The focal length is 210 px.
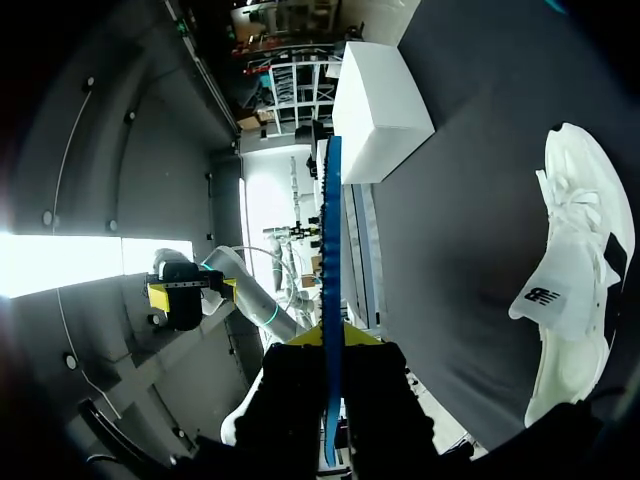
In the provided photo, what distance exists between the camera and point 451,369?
1.233 feet

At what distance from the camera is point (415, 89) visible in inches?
13.92

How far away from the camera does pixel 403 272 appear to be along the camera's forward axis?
25.21 inches

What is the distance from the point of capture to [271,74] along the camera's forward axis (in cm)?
226.0

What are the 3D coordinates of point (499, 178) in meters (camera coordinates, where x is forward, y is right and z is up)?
(0.230, 0.244, 0.100)

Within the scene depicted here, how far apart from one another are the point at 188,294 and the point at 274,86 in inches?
140.75

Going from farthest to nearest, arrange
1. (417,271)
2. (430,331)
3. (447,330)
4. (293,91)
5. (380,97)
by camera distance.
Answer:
(293,91)
(417,271)
(430,331)
(447,330)
(380,97)

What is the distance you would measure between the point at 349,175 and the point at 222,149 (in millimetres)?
5103

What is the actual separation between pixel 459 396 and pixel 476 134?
0.537m

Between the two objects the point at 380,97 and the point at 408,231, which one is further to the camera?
the point at 408,231

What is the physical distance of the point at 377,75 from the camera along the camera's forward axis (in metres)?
0.340

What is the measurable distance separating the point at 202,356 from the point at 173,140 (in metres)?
4.057

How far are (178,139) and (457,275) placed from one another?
4448mm

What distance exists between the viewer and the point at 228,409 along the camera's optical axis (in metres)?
3.191

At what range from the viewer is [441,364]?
422mm

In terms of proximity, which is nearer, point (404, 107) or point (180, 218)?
point (404, 107)

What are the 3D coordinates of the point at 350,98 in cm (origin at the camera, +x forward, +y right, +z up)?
(42.6, 3.8, 36.5)

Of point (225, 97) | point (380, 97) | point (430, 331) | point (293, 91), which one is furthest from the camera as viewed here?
point (225, 97)

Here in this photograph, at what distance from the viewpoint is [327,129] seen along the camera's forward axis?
3.409m

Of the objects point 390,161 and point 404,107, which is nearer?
point 404,107

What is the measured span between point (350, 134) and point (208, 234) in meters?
4.552

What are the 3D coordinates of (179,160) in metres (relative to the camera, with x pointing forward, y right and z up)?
(2.880, -2.893, 1.592)

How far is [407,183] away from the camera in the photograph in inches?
20.82
